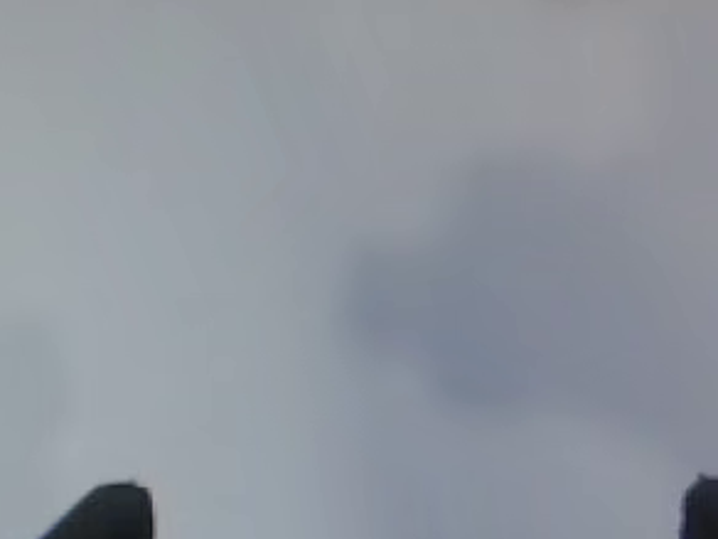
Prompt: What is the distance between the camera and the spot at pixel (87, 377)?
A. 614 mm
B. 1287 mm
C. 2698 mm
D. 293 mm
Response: D. 293 mm

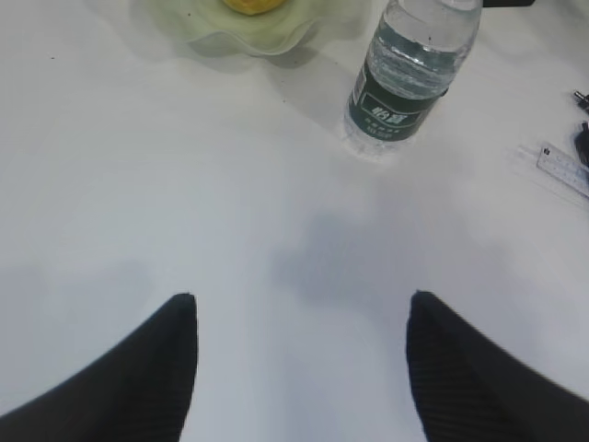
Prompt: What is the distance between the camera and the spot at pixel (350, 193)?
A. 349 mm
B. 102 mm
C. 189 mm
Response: A. 349 mm

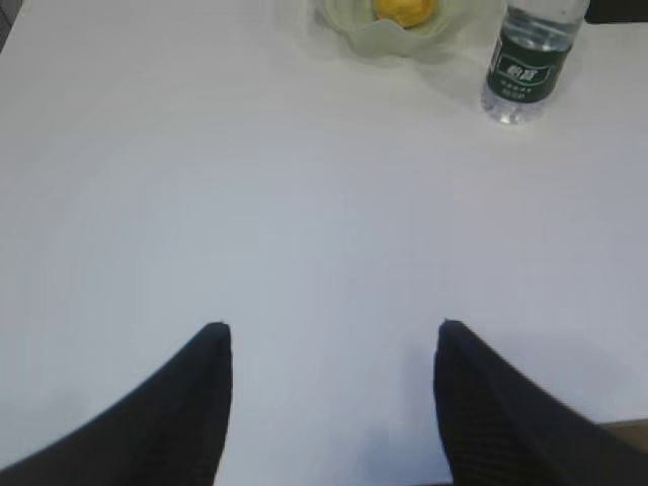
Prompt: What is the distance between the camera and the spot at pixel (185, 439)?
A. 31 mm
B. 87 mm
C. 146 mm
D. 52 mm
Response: B. 87 mm

